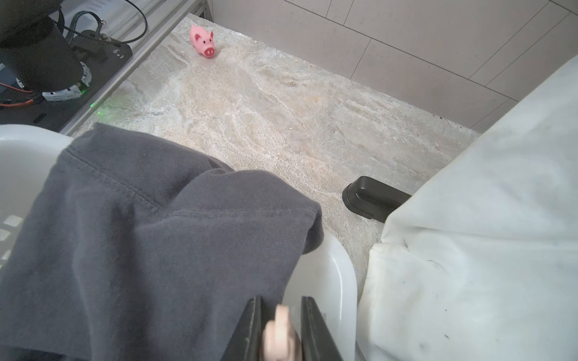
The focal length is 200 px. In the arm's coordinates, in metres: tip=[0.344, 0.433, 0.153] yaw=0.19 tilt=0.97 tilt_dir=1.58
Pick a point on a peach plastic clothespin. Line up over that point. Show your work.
Peach plastic clothespin: pixel (281, 334)
Going straight down, the gripper lands at: (281, 307)
Error right in the image ≈ -0.006 m
Error up in the image ≈ -0.007 m
Image right, in the arm's axes = (cos(yaw), sin(yaw)) = (cos(0.19), sin(0.19)) = (0.982, 0.189)
Image up, in the arm's axes = (-sin(yaw), cos(yaw)) = (-0.189, 0.982)
Move = error right × image right + error up × image up = -0.006 × (0.982, 0.189) + (-0.007) × (-0.189, 0.982) = (-0.005, -0.008) m
Target = tip + move = (0.344, 0.433) + (-0.005, -0.008) = (0.339, 0.425) m
Distance to move = √((-0.005)² + (-0.008)²) = 0.009 m
Lined up before the move (within 0.02 m)? 0.009 < 0.02, so yes
